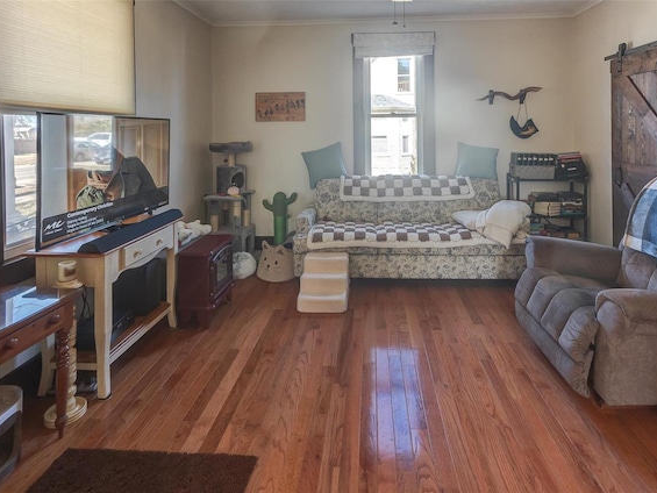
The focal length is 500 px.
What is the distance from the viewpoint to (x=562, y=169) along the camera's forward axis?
15.9ft

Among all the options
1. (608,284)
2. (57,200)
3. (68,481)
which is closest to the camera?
(68,481)

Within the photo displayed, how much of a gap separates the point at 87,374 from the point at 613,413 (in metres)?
2.66

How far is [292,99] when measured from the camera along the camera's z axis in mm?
5467

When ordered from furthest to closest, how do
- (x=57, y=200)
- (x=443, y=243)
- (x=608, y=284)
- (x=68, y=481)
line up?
(x=443, y=243) → (x=608, y=284) → (x=57, y=200) → (x=68, y=481)

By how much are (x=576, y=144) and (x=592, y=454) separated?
12.9 feet

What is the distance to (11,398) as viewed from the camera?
2.10 metres

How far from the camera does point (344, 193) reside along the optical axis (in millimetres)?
5083

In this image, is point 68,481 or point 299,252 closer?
point 68,481

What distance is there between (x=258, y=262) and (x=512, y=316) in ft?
8.20

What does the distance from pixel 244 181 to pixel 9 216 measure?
120 inches

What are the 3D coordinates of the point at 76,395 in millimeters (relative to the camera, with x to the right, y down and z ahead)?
(-1243, 737, 2507)

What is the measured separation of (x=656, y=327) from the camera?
7.03 feet

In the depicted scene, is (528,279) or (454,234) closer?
(528,279)

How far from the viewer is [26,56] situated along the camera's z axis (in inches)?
97.6

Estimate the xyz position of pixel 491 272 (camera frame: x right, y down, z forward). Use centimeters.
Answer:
(140, 22, 429)

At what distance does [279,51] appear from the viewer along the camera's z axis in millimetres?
5411

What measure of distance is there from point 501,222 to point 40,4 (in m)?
3.47

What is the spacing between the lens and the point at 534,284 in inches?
118

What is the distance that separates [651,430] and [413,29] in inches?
173

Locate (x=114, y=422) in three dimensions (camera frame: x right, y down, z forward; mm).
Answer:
(-961, 792, 2282)

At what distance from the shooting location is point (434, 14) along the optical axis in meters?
5.11
